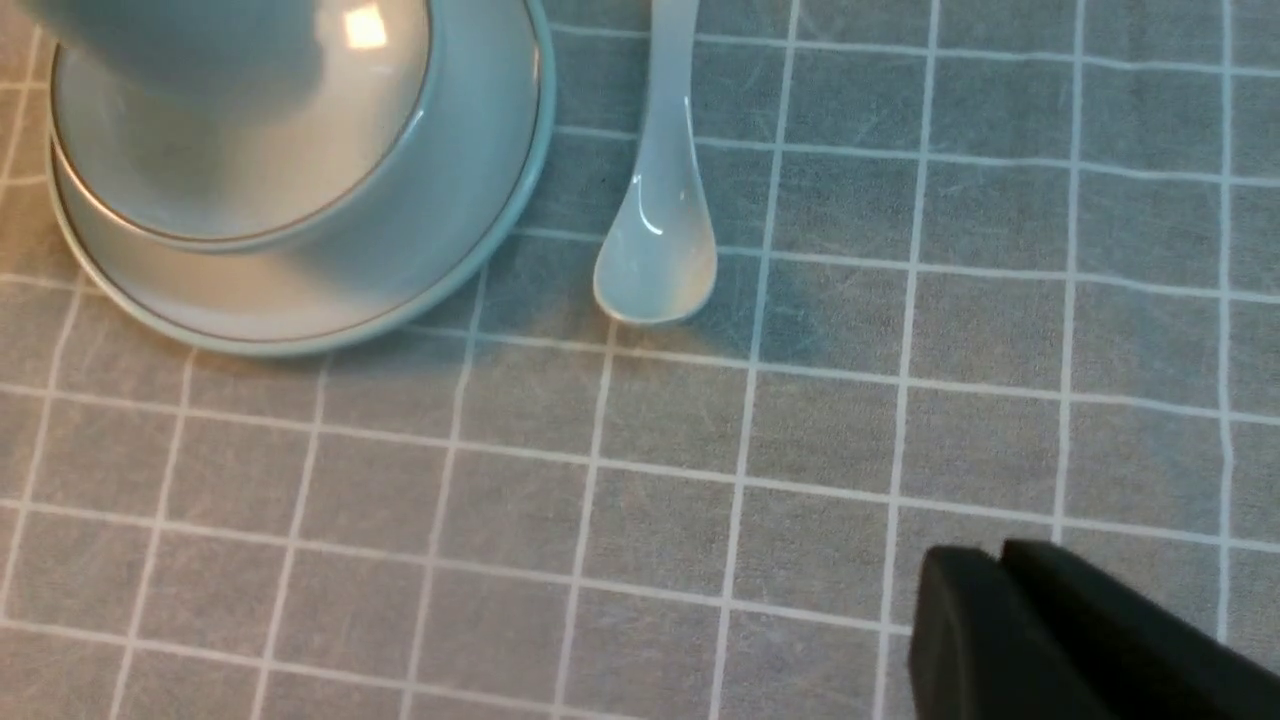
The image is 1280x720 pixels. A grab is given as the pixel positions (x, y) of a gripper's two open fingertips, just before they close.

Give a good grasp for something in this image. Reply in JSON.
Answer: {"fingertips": [[569, 253], [745, 226]]}

